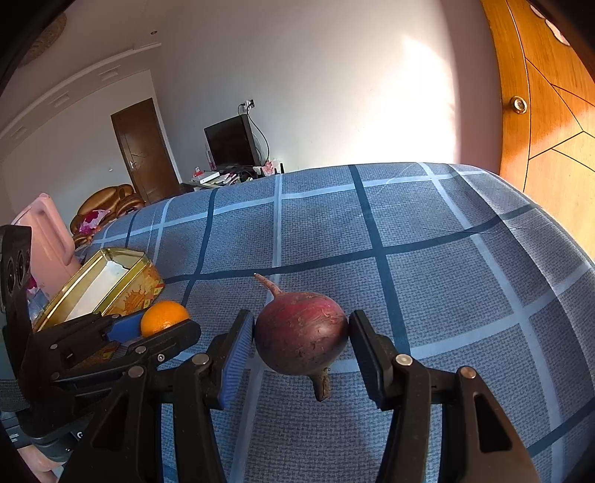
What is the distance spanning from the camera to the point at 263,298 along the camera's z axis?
210 mm

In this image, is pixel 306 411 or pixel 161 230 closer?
pixel 306 411

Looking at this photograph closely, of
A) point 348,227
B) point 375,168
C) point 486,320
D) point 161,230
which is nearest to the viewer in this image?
point 486,320

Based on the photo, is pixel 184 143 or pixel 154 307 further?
pixel 184 143

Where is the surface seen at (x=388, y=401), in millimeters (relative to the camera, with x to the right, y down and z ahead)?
(30, 50, 62)

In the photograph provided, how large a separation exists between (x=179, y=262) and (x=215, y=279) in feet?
0.272

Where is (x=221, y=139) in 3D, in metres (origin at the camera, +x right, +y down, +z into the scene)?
(-0.704, -1.046, 1.769)

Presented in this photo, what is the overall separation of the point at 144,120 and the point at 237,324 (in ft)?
15.568

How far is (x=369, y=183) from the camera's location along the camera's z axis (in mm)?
268

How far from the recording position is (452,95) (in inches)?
24.06

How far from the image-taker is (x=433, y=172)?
0.839ft

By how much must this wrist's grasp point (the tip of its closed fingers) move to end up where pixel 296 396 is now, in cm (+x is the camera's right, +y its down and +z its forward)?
(-0.3, 5.6, 0.1)

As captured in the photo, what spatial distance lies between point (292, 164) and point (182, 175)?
3.159 meters

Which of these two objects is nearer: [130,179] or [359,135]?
[359,135]

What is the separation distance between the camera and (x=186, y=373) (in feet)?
0.217

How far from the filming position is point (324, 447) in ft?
0.323

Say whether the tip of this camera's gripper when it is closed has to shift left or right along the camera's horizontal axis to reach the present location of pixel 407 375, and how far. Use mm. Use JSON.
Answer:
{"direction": "right", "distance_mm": 36}

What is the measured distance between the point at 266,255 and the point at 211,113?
2449mm

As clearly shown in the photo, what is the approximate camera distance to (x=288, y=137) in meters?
1.451

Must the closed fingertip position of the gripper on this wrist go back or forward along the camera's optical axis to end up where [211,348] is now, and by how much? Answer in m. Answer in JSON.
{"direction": "back", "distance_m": 0.043}

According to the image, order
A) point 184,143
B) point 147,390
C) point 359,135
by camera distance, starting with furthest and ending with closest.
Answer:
point 184,143 > point 359,135 > point 147,390

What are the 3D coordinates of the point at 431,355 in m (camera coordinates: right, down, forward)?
(0.091, 0.069, 0.129)

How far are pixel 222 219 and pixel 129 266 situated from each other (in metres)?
0.180

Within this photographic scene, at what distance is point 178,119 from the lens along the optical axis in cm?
263.1

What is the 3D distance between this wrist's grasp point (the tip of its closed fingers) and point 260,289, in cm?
10.0

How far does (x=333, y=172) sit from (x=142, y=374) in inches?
11.64

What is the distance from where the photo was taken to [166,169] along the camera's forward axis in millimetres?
3628
